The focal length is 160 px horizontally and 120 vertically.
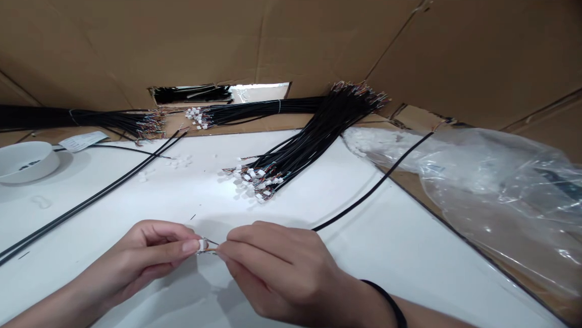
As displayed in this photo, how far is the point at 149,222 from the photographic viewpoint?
128mm

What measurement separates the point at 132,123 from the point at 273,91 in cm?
52.3

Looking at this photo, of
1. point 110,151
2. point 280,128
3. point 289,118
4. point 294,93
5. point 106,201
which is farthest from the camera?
point 294,93

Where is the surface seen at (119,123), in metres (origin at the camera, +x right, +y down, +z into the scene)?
(-0.399, -0.133, 0.273)

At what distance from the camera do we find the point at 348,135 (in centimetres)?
45.4

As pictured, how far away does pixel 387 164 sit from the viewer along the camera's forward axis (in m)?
0.377

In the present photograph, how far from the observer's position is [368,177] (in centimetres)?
37.0

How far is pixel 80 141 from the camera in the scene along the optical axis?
0.223m

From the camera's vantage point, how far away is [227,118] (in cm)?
39.7

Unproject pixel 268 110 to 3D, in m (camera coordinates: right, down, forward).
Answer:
(-0.063, -0.202, 0.464)

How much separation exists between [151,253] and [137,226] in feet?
0.161

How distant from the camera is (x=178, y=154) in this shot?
11.12 inches

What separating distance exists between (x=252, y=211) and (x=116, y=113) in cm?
44.2

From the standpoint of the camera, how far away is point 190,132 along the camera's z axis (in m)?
0.343

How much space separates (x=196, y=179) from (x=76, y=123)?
0.403 metres

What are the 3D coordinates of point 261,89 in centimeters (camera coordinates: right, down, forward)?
(-11.4, -38.7, 63.2)

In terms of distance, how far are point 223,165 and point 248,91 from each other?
0.479 meters

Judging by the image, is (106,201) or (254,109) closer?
(106,201)

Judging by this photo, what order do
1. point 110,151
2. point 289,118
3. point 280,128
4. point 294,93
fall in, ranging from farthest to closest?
point 294,93, point 289,118, point 280,128, point 110,151

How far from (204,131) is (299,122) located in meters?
0.265

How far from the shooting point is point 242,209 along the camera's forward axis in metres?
0.238

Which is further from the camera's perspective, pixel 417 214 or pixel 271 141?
pixel 271 141

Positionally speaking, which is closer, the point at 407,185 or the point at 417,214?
the point at 417,214
